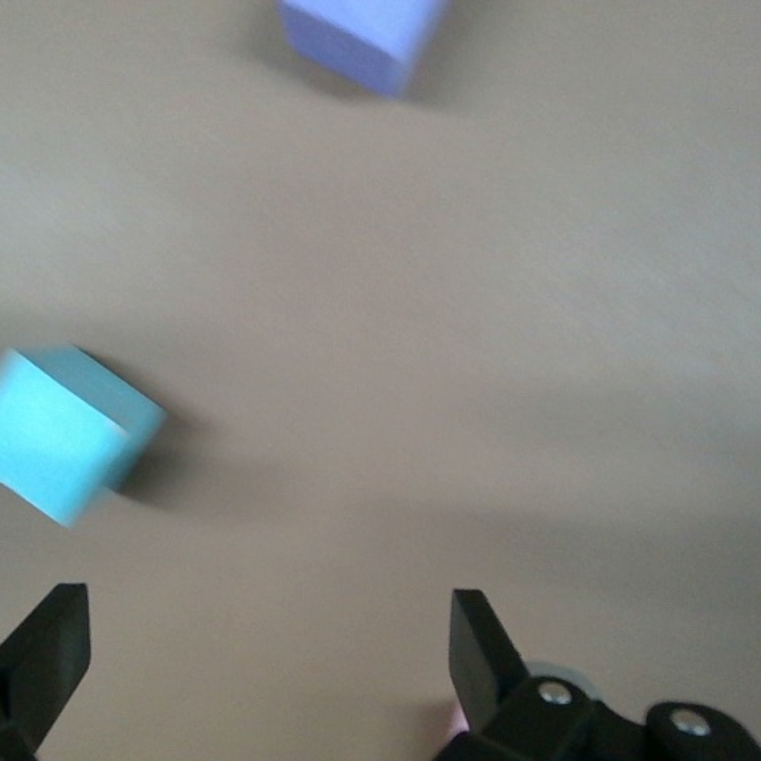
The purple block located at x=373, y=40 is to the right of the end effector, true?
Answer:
Yes
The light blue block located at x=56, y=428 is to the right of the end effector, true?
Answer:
No
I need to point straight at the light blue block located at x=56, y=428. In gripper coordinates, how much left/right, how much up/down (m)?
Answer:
0.107 metres left and 0.032 metres up
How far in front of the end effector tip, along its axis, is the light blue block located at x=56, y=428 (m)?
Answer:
About 0.123 metres
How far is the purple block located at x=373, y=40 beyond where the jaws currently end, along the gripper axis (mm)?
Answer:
About 110 millimetres
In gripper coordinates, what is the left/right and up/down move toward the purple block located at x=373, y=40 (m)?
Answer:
0.037 metres right and 0.199 metres up
